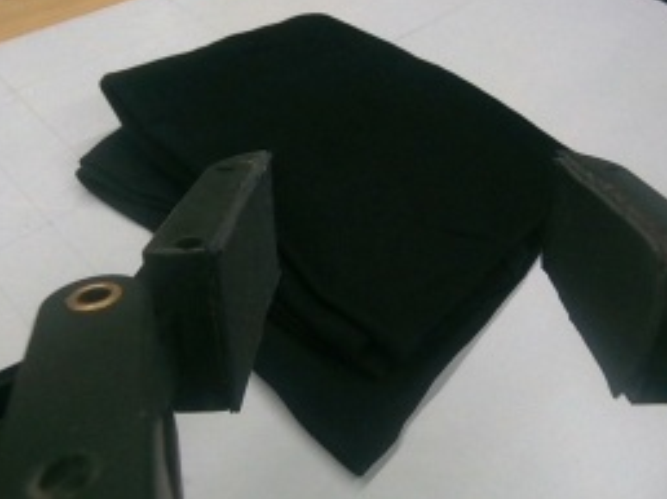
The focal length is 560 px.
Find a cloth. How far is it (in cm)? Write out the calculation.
Location: (412, 164)
Edges: (145, 65), (480, 328)
Apparent span = √((480 - 145)² + (328 - 65)²) = 426 px
Actual span ≈ 19.2 cm
Distance from the camera = focal length × actual span / apparent span = 560 × 19.2 / 426 = 25.2 cm
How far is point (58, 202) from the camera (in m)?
0.253
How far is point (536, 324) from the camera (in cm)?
23.0
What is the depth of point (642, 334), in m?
0.082
